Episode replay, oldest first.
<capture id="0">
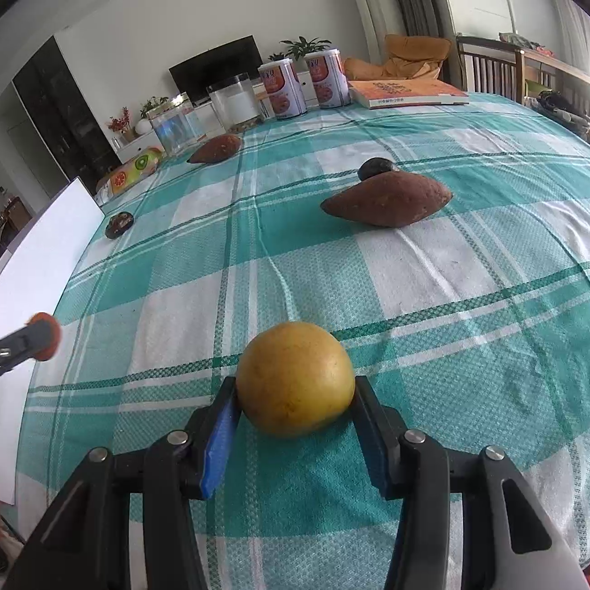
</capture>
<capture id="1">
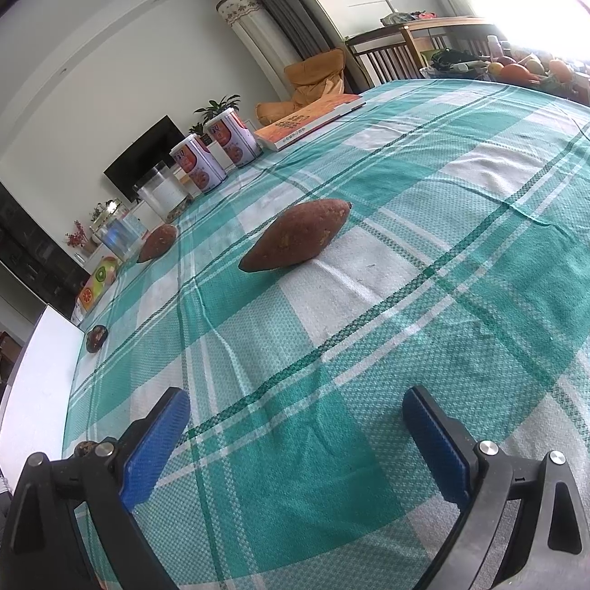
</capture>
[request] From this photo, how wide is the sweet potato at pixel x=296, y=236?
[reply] 4.2 cm
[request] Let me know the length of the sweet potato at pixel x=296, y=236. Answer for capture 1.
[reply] 7.7 cm
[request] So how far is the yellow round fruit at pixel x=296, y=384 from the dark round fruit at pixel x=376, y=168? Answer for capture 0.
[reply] 17.7 cm
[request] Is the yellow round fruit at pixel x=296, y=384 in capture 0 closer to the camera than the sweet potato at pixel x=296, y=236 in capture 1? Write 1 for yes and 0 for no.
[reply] 1
